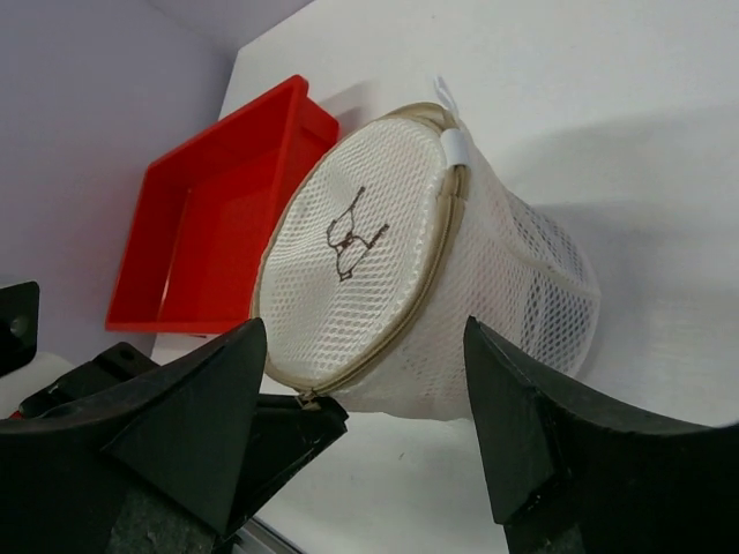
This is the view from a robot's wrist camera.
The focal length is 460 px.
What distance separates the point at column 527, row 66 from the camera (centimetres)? It's about 38.3 centimetres away.
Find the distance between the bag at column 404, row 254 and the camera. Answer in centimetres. I'd estimate 20.0 centimetres.
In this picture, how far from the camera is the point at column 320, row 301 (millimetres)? Somewhere near 233 millimetres.
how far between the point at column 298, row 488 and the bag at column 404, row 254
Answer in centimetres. Approximately 32.9 centimetres.
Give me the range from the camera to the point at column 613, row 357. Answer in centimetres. Estimated at 28.0 centimetres.
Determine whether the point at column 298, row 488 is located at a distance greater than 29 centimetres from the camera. Yes
